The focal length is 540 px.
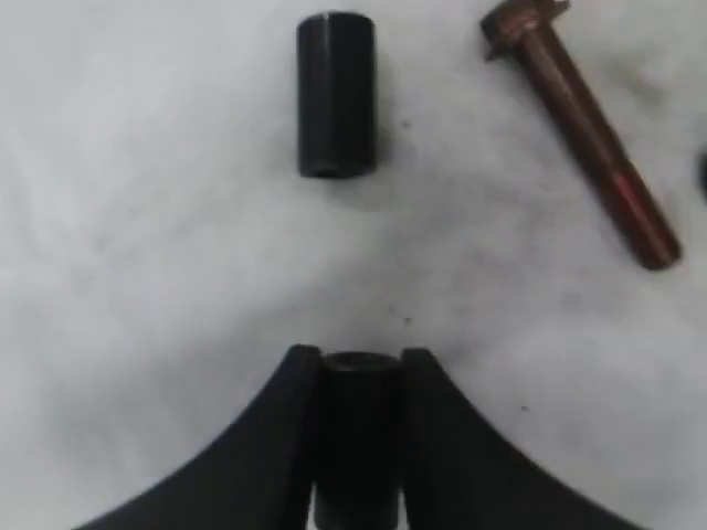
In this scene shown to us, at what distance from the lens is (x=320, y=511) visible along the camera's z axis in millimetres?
104

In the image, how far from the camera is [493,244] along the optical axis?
5.33 inches

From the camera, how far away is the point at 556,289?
0.447 ft

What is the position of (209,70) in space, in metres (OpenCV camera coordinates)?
(-0.035, -0.041, 0.133)

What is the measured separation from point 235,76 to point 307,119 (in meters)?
0.03

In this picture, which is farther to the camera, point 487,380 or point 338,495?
point 487,380

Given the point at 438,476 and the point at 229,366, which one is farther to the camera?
the point at 229,366

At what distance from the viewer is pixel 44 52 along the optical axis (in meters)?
0.13

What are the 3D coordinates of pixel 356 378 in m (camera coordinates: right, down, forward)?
(0.000, 0.025, 0.099)

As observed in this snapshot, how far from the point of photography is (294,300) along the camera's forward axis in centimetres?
13.3

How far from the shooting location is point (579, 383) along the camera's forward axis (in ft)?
0.45

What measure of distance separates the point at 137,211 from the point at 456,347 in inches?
3.32

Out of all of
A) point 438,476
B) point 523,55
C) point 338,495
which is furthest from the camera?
point 523,55

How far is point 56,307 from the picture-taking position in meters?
0.13

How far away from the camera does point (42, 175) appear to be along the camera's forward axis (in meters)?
0.13

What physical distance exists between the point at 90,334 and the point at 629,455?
0.14 metres

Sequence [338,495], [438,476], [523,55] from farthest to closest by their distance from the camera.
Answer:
1. [523,55]
2. [338,495]
3. [438,476]

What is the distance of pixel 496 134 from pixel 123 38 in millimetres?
93

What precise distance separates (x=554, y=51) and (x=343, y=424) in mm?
93

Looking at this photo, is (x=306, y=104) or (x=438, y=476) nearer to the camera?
(x=438, y=476)

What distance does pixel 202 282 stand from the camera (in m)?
0.13

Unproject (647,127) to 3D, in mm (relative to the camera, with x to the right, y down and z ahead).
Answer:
(73, -28, 137)

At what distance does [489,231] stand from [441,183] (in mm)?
17
